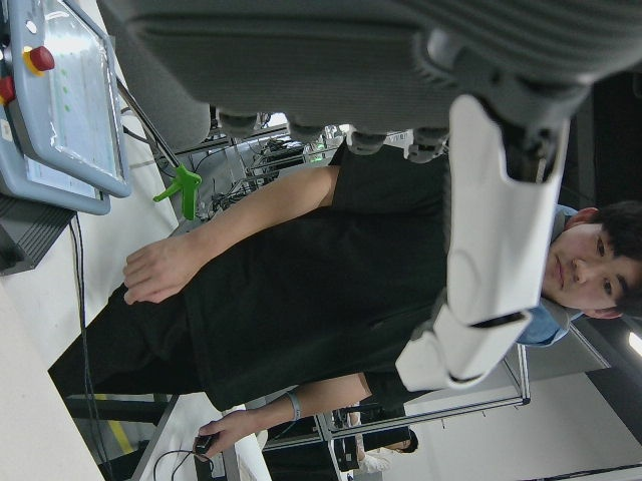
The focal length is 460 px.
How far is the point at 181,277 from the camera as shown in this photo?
0.772 meters

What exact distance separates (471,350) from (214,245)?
2.179ft

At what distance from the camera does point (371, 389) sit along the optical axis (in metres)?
1.024

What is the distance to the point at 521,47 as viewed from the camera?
6.2 centimetres

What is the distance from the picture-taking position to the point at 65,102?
0.623 meters

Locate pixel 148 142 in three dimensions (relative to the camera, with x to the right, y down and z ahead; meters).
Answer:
(-0.413, -0.228, 1.104)

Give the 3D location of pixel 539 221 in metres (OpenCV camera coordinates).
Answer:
(0.048, -0.004, 0.104)

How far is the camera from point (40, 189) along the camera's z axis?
583 millimetres

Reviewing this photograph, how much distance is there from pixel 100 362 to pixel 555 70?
37.74 inches

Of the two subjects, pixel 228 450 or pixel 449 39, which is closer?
pixel 449 39

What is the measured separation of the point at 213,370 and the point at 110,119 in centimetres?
48.7

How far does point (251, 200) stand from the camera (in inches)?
34.49

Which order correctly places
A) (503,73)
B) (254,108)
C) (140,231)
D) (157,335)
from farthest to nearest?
(140,231), (157,335), (254,108), (503,73)

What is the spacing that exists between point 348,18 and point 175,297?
0.884 m

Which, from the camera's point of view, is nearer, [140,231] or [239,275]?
[239,275]

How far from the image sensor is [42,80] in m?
0.581

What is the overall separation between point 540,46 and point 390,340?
889 mm

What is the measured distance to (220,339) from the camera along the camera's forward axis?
2.931ft

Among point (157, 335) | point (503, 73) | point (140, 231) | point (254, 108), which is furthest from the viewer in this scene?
point (140, 231)

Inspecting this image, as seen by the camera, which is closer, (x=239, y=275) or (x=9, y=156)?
(x=9, y=156)

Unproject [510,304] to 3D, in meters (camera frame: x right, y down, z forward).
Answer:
(0.059, 0.021, 0.145)

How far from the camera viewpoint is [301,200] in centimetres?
89.5

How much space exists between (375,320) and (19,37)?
0.699 meters
